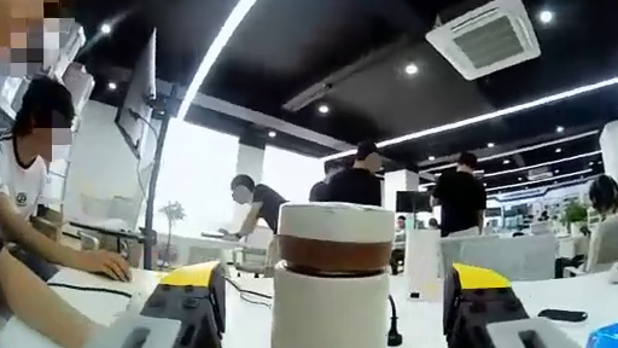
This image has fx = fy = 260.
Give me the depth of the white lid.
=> 10.9 cm
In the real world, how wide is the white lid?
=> 1.7 cm
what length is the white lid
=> 5.6 cm
